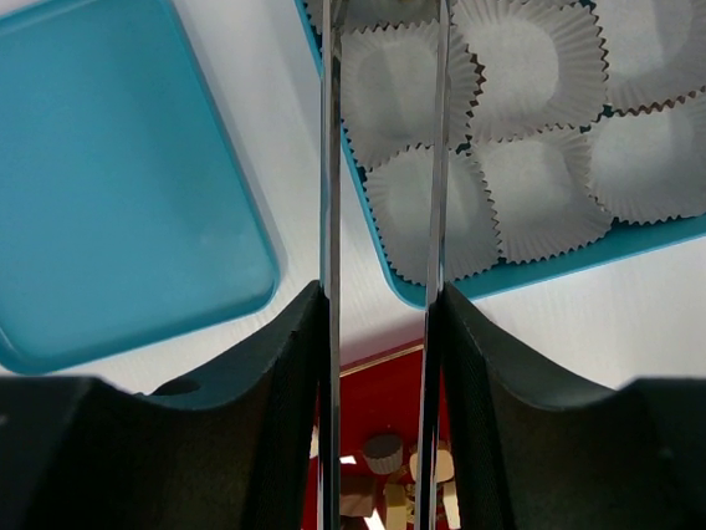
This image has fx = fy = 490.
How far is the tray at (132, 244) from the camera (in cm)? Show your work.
Real span ≈ 19.3 cm
Edge pixels: (43, 2), (145, 344)
Apparent span = √((145 - 43)² + (344 - 2)²) = 357 px
Depth = focal length · real span / apparent span = 490 · 19.3 / 357 = 26.5 cm
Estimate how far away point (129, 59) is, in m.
0.249
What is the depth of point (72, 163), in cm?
26.5
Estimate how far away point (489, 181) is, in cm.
25.8
